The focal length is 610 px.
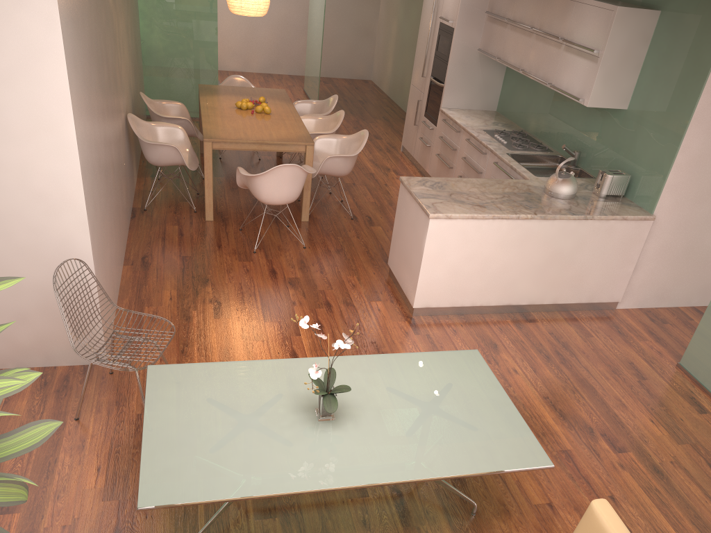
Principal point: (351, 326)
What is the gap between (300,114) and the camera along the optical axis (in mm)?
7567

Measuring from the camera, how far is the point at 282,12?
1130 centimetres

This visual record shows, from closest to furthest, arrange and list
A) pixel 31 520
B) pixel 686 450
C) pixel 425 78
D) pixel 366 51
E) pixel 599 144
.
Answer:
pixel 31 520, pixel 686 450, pixel 599 144, pixel 425 78, pixel 366 51

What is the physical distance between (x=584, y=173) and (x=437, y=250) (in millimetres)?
2039

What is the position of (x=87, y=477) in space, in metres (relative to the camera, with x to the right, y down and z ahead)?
(-1.39, 0.80, 3.24)

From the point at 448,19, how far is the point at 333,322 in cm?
421

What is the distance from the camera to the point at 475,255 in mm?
4717

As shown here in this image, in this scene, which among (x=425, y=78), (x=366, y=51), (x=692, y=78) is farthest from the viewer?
(x=366, y=51)

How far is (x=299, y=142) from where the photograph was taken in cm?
578

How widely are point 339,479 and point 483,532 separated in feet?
3.31

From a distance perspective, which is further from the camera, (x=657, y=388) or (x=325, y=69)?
(x=325, y=69)

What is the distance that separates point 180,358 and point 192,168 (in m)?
2.54

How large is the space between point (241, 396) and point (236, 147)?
3.36 meters

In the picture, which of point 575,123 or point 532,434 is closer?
point 532,434

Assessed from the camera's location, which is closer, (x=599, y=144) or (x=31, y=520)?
(x=31, y=520)

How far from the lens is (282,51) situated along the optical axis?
11669 mm

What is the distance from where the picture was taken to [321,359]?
3.38 meters

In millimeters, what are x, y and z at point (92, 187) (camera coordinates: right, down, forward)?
(-1556, -838, 3693)

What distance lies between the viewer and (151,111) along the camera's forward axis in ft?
21.2

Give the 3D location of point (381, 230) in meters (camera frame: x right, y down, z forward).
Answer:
(0.31, -0.97, 6.27)

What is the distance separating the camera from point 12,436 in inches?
53.0

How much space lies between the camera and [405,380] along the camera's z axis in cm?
330

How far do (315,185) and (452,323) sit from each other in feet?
9.82
